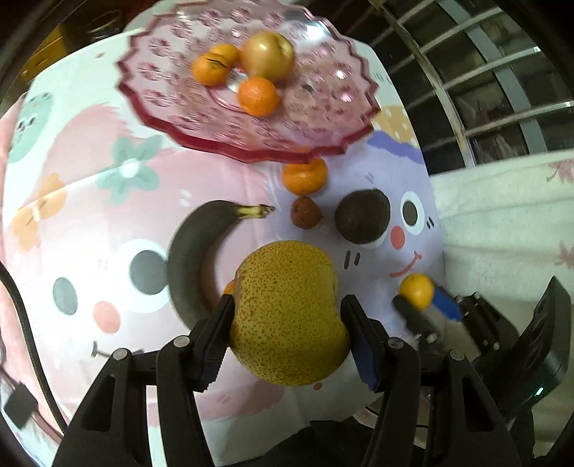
Going straight from the small brown fruit at <305, 213> to the apple at <267, 54> covers 17 centimeters.
In the real scene, the dark avocado at <362, 216> and the pink scalloped dish at <179, 119> are separated by 18 centimeters, point to point.
From the viewpoint of this photo, the apple at <267, 54> is 16 centimeters away.
